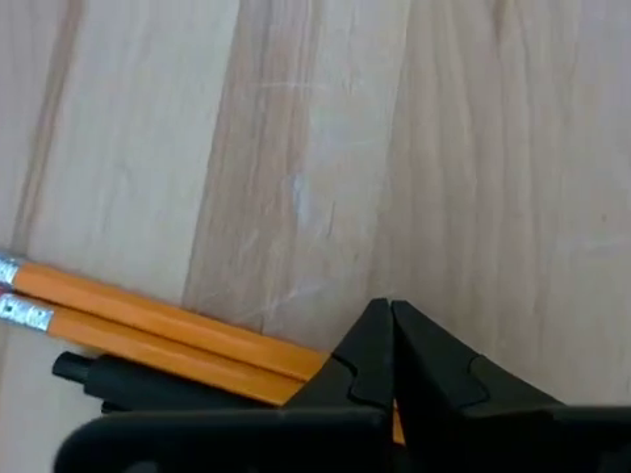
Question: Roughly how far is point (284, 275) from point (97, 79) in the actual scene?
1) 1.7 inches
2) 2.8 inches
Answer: 2

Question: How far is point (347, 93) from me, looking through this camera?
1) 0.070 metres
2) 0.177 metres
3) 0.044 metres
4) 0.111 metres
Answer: 4

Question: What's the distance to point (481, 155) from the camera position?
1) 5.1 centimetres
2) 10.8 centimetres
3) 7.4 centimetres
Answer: 2

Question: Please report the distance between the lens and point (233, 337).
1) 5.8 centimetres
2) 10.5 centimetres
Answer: 2

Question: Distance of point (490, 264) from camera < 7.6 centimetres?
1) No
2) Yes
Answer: 1

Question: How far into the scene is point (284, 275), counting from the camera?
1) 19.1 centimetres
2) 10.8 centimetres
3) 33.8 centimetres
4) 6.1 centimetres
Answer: 2

